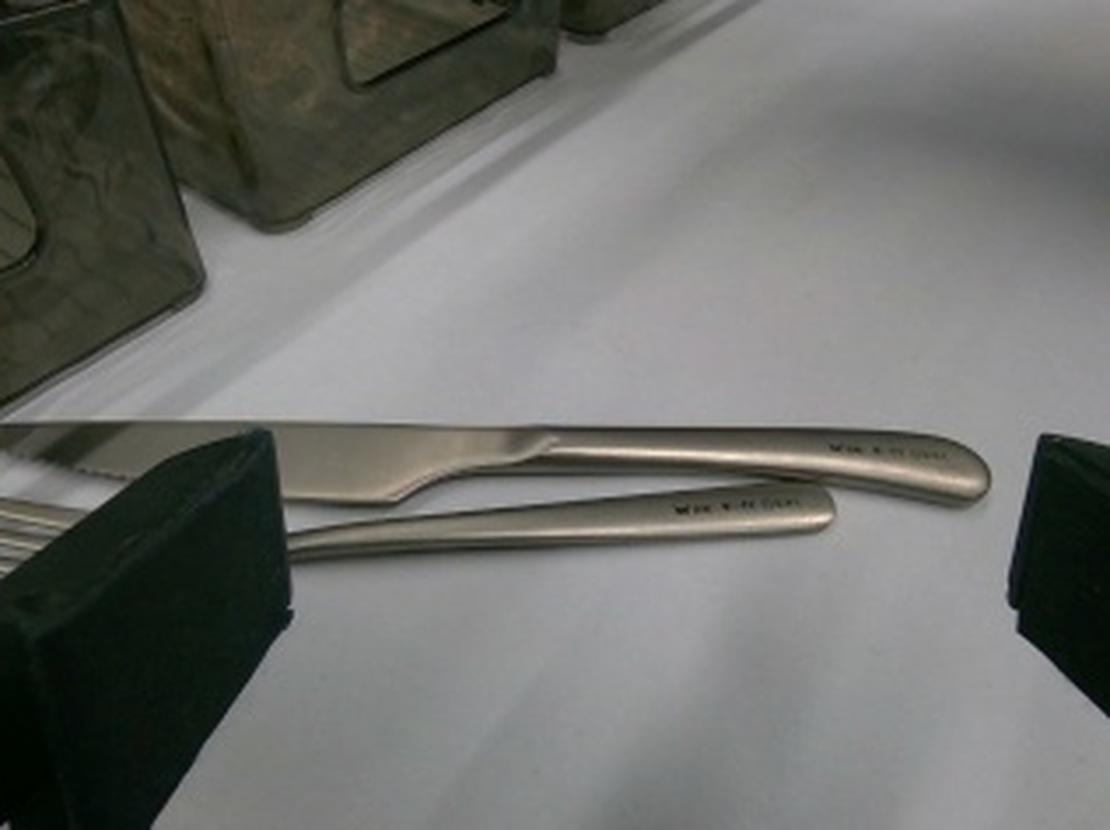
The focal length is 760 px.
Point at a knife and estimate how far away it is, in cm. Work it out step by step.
Location: (348, 464)
Opposite edges: (39, 459), (988, 470)
Size in pixels = √((988 - 39)² + (470 - 459)²) = 949 px
Real size ≈ 21.7 cm
Distance from the camera = focal length · real size / size in pixels = 760 · 21.7 / 949 = 17.4 cm
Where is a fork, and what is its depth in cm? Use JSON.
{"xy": [747, 509], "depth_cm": 17.0}
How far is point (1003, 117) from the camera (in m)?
0.318
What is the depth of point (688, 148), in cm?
27.9
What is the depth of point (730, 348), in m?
0.210
